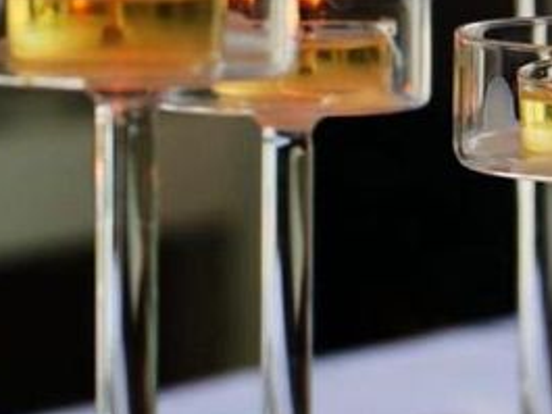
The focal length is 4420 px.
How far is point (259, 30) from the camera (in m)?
0.769
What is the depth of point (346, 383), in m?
1.267
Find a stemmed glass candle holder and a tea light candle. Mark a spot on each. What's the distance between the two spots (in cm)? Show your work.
Stemmed glass candle holder: at (126, 61), depth ≈ 75.6 cm
Tea light candle: at (115, 9), depth ≈ 75.6 cm
Offset in the image plane ≈ 0.9 cm
Depth offset = 75.6 - 75.6 = 0.0 cm
Total distance = √(offset in the image plane² + depth offset²) = √(0.9² + 0.0²) = 0.9 cm
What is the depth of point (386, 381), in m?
1.272
